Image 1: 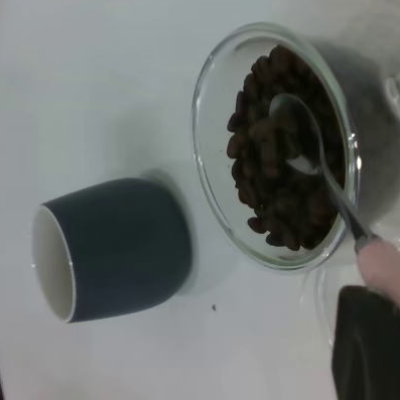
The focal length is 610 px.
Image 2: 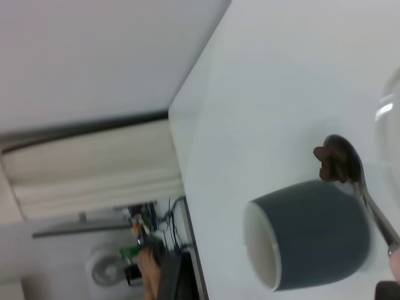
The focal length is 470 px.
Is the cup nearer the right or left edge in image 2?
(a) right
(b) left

(a) right

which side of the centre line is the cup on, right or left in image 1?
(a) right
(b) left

(b) left

